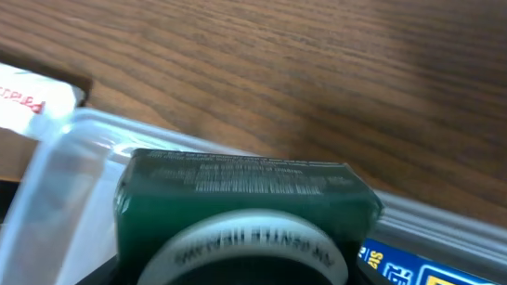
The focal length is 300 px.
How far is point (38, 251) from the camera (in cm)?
23.5
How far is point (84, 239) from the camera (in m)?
0.23
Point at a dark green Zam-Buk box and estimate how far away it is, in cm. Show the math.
Location: (243, 227)
Edges: (118, 241), (361, 241)
Size in pixels = 361 - 118 = 243 px
Actual size: about 6.1 cm
Distance = focal length * actual size / size in pixels = 300 * 6.1 / 243 = 7.5 cm
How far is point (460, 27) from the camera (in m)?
0.19
